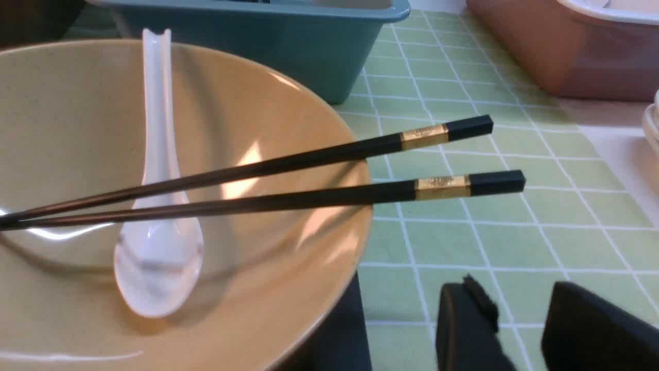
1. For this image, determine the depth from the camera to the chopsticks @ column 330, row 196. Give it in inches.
7.1 inches
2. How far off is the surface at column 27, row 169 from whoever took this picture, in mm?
247 millimetres
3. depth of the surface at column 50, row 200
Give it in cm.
25.2 centimetres
